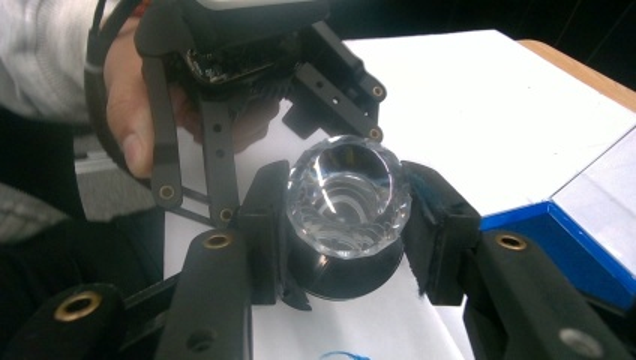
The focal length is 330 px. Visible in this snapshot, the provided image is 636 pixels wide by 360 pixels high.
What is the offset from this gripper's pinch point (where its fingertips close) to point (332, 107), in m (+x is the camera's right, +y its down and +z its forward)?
(-0.002, -0.041, 0.033)

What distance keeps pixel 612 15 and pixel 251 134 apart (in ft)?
4.638

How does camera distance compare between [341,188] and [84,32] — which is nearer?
[341,188]

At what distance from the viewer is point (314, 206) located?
89mm

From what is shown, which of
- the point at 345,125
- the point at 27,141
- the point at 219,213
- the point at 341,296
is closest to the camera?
the point at 341,296

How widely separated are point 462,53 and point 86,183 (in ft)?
4.076

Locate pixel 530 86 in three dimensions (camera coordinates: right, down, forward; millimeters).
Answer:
(260, -115, 394)

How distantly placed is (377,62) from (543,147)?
21.0cm

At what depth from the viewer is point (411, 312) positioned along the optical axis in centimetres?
18.9

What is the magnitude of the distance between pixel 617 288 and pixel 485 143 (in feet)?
0.508

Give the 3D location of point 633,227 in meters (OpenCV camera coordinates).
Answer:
(0.241, 0.035, 0.246)

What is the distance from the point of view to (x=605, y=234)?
0.782ft

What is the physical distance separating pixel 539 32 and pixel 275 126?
4.369 ft

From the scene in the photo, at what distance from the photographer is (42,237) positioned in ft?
0.910

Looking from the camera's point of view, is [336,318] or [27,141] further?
[27,141]

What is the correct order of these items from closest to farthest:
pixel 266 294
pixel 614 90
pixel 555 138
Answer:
pixel 266 294 → pixel 555 138 → pixel 614 90

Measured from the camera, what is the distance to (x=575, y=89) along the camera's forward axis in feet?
1.294

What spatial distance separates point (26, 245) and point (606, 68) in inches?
63.24

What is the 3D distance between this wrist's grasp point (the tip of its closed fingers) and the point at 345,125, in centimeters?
5.0

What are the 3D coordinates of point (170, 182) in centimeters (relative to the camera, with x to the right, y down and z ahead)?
(-5.6, 0.0, 12.5)

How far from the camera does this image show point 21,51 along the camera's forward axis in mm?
194

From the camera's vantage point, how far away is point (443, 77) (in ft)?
1.301

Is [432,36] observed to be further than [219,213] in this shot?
Yes

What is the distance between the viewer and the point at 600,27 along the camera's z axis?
42.74 inches

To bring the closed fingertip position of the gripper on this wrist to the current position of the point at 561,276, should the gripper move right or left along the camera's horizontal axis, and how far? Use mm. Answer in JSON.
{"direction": "right", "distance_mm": 38}

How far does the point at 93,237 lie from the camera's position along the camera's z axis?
0.924 ft

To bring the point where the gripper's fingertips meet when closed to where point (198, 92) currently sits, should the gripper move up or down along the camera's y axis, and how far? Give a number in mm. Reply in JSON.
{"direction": "up", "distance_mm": 45}
